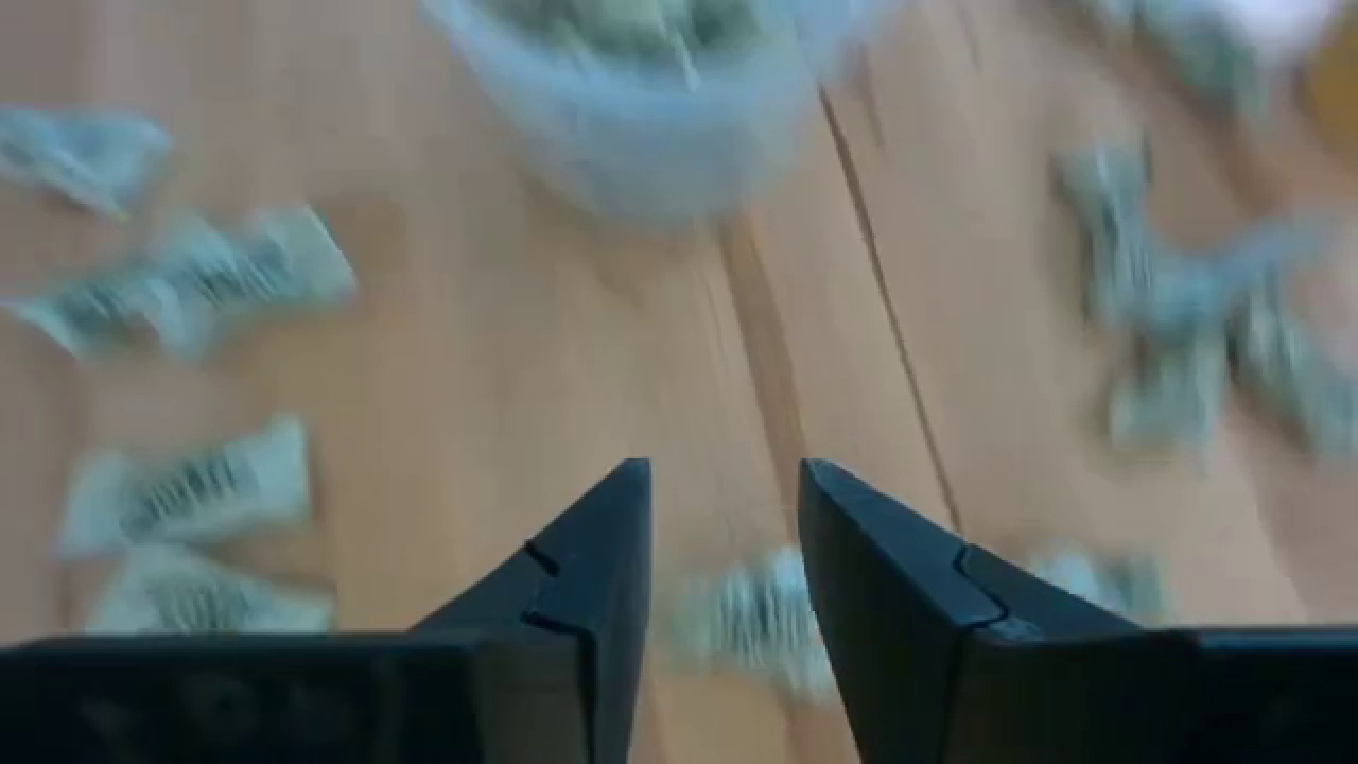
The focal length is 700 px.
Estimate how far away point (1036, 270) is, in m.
0.207
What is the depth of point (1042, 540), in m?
0.187
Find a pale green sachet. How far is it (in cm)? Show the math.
Position in the image: (200, 497)
Opposite edges: (66, 516), (305, 467)
Apparent size = √((305 − 66)² + (516 − 467)²) = 244 px
Physical size ≈ 5.7 cm
Depth = focal length × physical size ÷ apparent size = 700 × 5.7 ÷ 244 = 16.4 cm
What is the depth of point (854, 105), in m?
0.219
